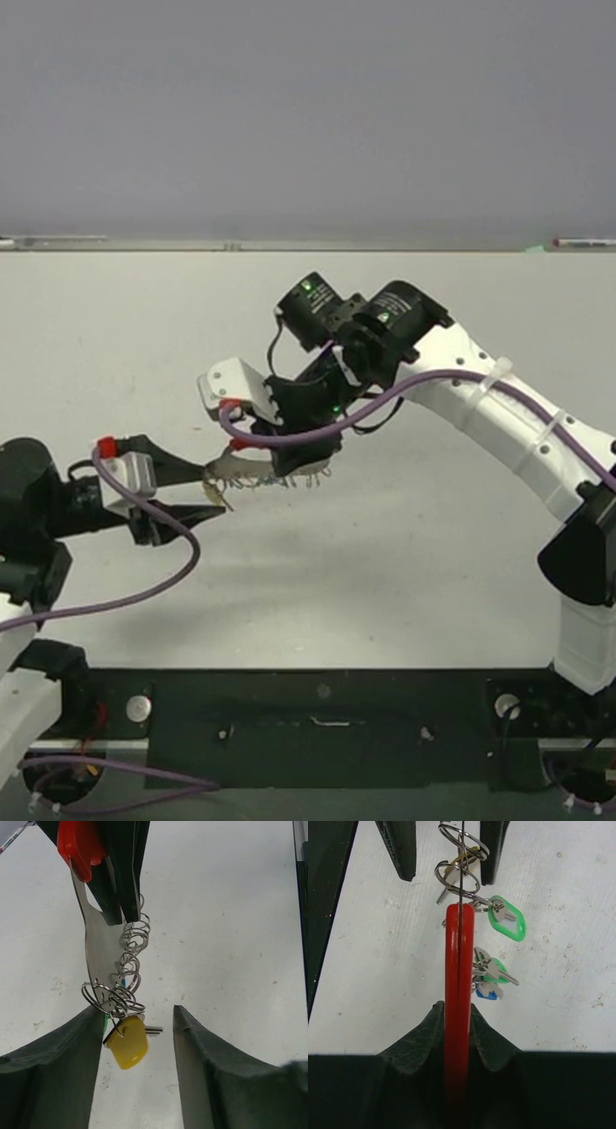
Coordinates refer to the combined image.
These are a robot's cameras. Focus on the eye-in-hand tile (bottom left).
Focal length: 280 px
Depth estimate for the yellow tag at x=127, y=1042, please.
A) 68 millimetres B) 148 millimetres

B) 148 millimetres

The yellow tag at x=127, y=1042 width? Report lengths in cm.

2.1 centimetres

